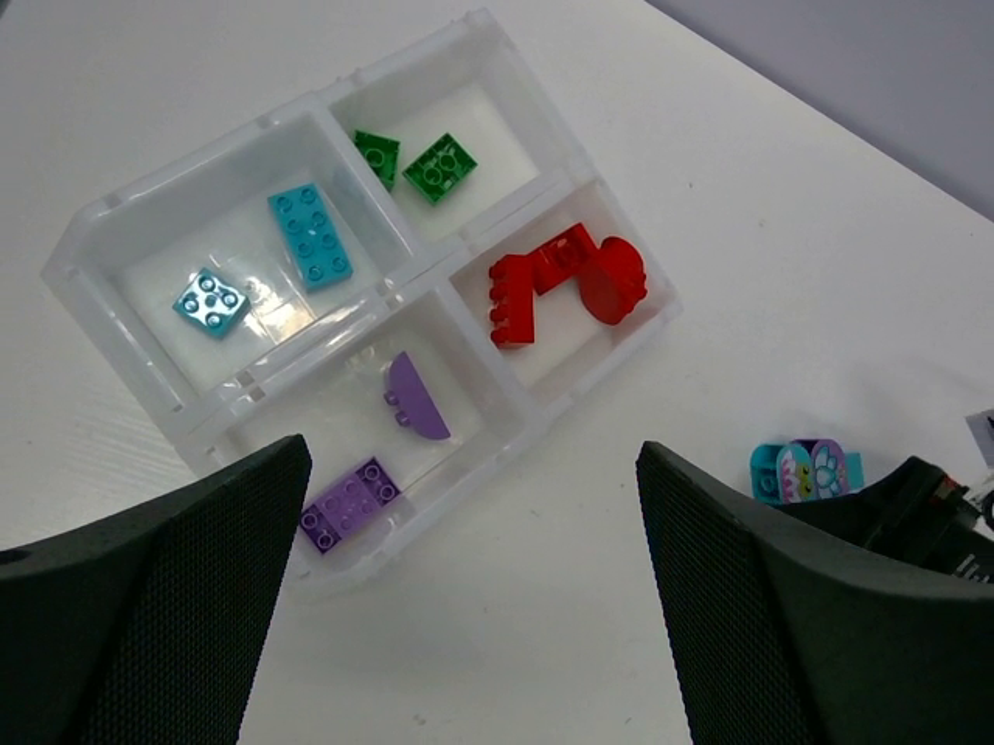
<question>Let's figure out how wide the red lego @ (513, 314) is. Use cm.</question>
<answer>Best guess: 2.8 cm.</answer>
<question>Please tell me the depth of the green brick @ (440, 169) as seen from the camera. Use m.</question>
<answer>About 0.432 m from the camera.</answer>
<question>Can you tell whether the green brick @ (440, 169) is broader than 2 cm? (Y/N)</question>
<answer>Y</answer>
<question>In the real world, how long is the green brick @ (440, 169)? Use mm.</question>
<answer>45 mm end to end.</answer>
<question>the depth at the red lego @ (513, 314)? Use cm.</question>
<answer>It's about 42.9 cm away.</answer>
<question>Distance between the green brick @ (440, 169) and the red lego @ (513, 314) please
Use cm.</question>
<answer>About 11.6 cm apart.</answer>
